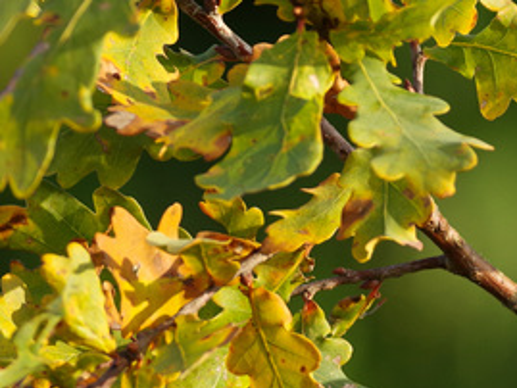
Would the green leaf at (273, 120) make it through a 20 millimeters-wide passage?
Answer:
Nope
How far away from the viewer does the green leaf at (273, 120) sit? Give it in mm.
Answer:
519 millimeters
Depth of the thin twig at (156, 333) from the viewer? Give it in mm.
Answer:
528 millimeters
